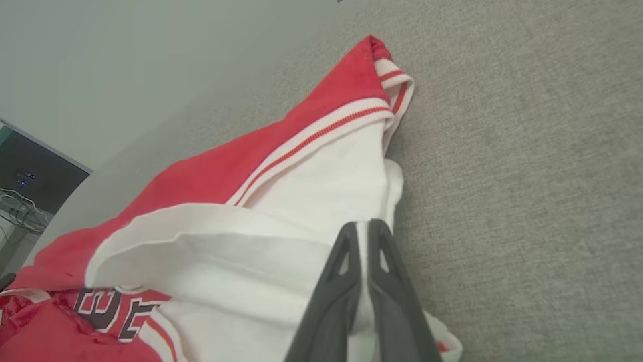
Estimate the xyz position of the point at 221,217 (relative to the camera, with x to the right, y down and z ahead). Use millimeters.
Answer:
(-40, 15, 138)

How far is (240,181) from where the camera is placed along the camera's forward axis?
173 millimetres

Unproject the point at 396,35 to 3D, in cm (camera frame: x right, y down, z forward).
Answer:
(4.9, -9.4, 21.3)

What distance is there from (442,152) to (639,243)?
7.3cm

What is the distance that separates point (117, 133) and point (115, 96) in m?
0.143

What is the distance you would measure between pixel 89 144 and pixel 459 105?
1181mm

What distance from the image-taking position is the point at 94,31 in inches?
30.19

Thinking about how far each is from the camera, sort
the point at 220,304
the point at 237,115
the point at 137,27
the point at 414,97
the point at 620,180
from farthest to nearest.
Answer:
the point at 137,27 → the point at 237,115 → the point at 414,97 → the point at 220,304 → the point at 620,180

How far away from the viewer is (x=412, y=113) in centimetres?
16.0

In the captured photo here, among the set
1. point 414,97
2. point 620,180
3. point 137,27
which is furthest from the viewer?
point 137,27

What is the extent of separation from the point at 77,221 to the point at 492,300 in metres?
0.484

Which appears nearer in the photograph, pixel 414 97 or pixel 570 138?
pixel 570 138

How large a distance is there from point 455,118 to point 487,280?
7.4 centimetres

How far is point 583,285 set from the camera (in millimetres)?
83

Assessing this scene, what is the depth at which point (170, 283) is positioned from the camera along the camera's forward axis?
16.0 centimetres

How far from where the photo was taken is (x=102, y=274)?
0.564 feet

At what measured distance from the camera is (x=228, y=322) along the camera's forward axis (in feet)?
0.471

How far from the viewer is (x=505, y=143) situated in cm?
12.0

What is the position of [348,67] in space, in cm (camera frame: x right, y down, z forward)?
(1.3, -5.4, 15.9)

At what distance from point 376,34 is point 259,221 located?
0.166m

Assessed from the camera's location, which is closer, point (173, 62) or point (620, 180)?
point (620, 180)

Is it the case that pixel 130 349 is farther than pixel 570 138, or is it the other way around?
pixel 130 349

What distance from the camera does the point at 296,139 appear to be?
15.3cm
